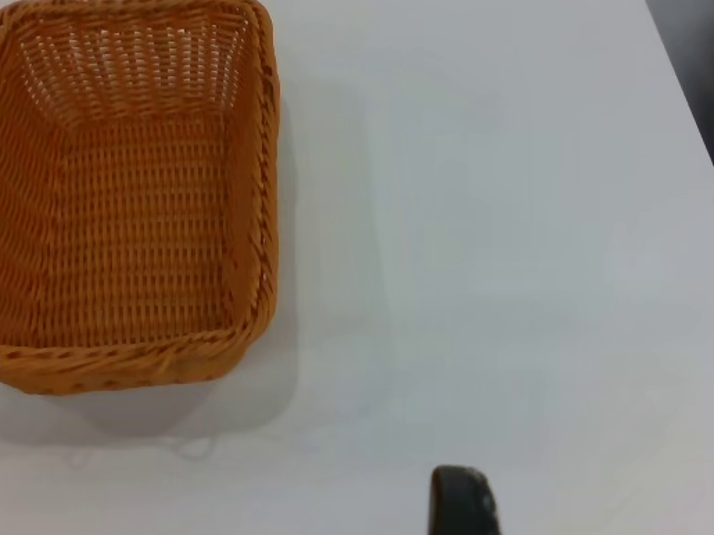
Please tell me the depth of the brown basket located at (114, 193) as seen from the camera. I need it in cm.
Somewhere near 56.7 centimeters.

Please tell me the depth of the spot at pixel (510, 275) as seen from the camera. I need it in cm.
Somewhere near 54.2 centimeters.

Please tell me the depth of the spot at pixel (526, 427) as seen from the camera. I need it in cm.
Somewhere near 48.3 centimeters.

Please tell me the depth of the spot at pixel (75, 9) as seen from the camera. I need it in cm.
Somewhere near 55.6 centimeters.

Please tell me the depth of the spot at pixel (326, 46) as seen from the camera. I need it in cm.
Somewhere near 65.5 centimeters.

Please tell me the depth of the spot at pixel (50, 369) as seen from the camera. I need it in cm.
Somewhere near 40.9 centimeters.

